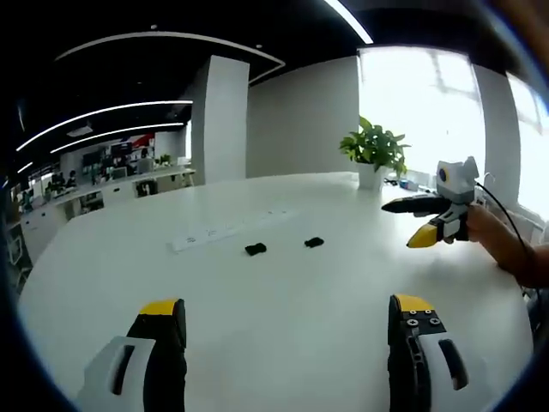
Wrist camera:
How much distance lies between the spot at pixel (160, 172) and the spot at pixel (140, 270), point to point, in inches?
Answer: 100.3 inches
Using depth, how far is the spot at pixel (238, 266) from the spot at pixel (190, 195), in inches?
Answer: 20.7 inches
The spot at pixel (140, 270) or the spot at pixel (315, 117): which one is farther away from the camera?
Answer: The spot at pixel (315, 117)
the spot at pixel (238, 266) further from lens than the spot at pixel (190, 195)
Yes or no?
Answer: No
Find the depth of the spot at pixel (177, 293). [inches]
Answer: 6.9 inches
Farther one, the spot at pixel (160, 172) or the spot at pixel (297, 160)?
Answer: The spot at pixel (297, 160)
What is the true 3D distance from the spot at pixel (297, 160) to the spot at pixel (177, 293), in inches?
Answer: 110.5 inches
